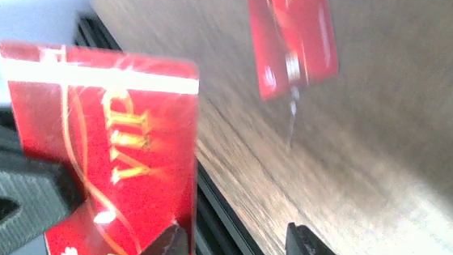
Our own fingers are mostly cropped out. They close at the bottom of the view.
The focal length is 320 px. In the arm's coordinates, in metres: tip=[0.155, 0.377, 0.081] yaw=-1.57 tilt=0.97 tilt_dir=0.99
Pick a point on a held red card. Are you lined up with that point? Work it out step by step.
Held red card: pixel (120, 171)
Where the gripper would land if lowered straight down: (236, 244)
Offset right in the picture ≈ -0.019 m
Offset up in the picture ≈ 0.022 m
Picture right, in the arm's axes = (cos(yaw), sin(yaw)) = (cos(-1.57), sin(-1.57)) = (0.001, -1.000)
Picture up, in the arm's axes = (-sin(yaw), cos(yaw)) = (1.000, 0.001)
Move = offset right × picture right + offset up × picture up = -0.019 × (0.001, -1.000) + 0.022 × (1.000, 0.001) = (0.022, 0.019) m
New position = tip + move = (0.155, 0.377) + (0.022, 0.019) = (0.177, 0.396) m
Length of the move = √(0.022² + 0.019²) = 0.029 m
Lined up (within 0.02 m)? 0.029 ≥ 0.02, so no
